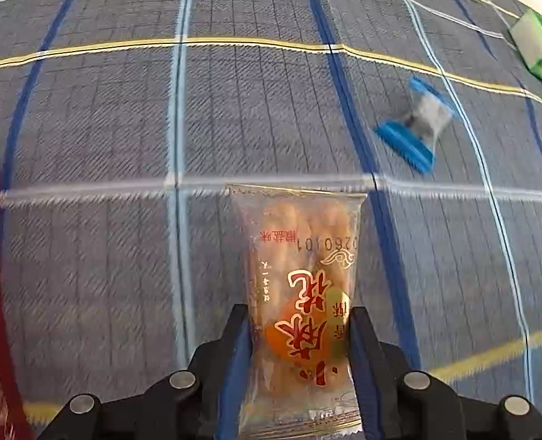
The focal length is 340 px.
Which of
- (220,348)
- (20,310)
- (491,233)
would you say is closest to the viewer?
(220,348)

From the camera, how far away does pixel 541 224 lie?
0.204m

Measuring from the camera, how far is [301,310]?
4.29 inches

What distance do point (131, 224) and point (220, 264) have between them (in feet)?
0.156

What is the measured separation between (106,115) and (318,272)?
0.147 m

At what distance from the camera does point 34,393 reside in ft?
0.380

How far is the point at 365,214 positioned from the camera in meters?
0.177

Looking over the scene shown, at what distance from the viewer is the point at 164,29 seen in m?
0.204

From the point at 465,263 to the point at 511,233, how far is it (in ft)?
0.185

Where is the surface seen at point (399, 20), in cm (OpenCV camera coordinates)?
(11.2, -18.3, 25.7)

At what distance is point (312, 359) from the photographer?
10.6 centimetres

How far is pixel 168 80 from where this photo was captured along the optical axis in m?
0.188

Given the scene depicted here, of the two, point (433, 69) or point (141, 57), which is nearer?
point (141, 57)

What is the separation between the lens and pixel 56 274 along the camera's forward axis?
5.45 inches

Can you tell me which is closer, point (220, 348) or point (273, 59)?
point (220, 348)

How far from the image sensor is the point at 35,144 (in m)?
0.158

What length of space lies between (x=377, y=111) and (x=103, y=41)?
0.194m

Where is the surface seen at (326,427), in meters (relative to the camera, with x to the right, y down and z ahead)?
(0.019, 0.074, 0.105)

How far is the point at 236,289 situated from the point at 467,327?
131 millimetres

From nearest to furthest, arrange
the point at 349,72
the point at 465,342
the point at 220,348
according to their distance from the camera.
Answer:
the point at 220,348 < the point at 465,342 < the point at 349,72

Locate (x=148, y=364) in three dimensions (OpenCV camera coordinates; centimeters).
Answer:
(-5.5, 6.2, 13.3)

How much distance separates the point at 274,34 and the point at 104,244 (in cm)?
17.7

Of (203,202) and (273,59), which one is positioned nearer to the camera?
(203,202)
